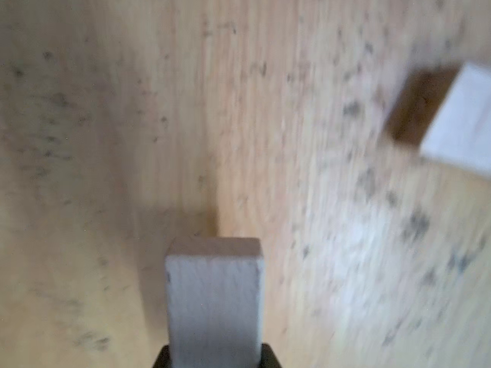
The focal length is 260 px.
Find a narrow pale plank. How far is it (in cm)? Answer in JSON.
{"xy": [213, 268], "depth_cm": 6.8}
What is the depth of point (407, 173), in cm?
9.9
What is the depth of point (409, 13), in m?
0.081
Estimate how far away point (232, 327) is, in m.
0.073
